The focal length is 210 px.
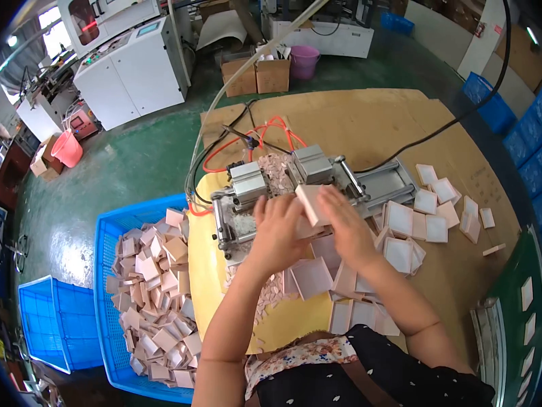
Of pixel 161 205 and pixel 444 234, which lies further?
pixel 161 205

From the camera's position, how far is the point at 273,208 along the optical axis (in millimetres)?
361

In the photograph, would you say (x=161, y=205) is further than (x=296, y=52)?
No

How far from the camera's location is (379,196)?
1.712 ft

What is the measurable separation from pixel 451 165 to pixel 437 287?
50.4 cm

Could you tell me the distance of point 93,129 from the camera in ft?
5.489

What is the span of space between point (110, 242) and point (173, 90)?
4.538ft

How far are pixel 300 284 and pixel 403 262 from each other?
0.258m

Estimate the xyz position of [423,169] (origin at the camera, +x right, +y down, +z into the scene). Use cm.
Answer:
(52.6, -12.1, 57.0)

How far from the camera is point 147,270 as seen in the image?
690mm

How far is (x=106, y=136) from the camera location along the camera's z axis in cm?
162.0

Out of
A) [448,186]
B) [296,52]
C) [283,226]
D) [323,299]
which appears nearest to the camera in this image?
[283,226]

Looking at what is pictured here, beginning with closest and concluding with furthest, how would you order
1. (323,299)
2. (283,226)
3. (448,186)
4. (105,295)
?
(283,226), (323,299), (448,186), (105,295)

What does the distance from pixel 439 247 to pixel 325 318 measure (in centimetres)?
41.0

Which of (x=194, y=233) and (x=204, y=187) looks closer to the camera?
(x=204, y=187)

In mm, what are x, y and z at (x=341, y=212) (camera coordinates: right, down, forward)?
(116, 14, 327)

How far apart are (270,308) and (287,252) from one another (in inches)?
8.06

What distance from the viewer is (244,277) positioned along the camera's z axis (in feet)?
0.988

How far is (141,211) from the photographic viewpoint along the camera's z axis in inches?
30.87

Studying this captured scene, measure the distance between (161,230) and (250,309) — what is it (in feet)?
2.137

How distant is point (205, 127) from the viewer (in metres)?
0.667

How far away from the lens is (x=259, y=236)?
13.64 inches

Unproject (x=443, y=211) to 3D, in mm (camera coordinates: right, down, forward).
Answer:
(524, 23, 473)
